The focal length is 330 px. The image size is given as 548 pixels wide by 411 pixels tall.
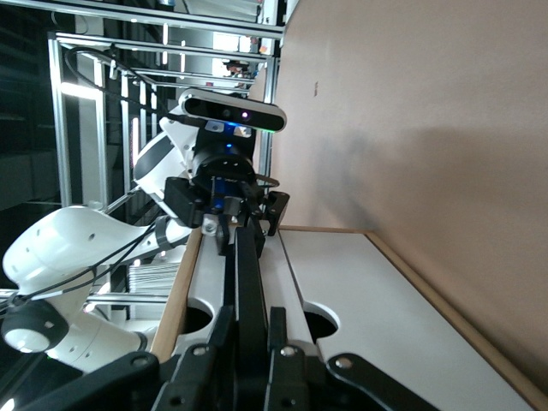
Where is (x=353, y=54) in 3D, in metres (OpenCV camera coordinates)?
(0.114, -0.227, 0.490)

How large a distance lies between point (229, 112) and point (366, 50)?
0.250 metres

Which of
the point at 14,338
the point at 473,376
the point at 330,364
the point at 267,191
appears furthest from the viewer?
the point at 14,338

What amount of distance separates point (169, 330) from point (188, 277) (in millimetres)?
59

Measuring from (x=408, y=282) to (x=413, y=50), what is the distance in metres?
0.223

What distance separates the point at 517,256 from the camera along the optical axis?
0.635 feet

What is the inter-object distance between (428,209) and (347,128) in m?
0.248

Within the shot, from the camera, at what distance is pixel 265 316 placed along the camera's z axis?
0.158 meters

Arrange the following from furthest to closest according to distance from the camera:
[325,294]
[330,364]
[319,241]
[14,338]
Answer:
[14,338] > [319,241] > [325,294] > [330,364]

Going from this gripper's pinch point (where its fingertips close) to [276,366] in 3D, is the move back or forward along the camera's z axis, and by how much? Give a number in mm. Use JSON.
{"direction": "back", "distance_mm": 53}

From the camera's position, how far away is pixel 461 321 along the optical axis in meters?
0.216

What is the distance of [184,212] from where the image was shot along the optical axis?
309 mm

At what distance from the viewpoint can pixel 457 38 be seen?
257 millimetres

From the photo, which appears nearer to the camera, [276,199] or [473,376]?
[473,376]

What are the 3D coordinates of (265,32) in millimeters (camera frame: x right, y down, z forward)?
(-43, -670, 1269)

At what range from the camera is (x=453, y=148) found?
25.6cm

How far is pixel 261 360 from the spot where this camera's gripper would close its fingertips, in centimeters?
3.3

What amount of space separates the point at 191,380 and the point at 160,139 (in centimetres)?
38.8

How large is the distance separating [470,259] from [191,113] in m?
0.250

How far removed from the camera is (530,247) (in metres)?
0.186

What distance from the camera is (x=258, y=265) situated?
0.200 m

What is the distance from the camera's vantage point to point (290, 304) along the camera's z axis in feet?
0.706

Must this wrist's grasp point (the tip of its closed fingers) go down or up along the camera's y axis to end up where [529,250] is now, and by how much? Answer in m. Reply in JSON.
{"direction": "up", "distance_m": 0.035}

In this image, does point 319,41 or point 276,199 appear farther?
point 319,41

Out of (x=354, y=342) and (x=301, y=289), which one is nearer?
(x=354, y=342)

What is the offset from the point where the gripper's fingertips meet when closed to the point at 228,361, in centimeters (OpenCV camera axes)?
(-0.8, 0.2, -3.1)

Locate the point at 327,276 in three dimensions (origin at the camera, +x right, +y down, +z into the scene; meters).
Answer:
(0.040, 0.055, 0.260)
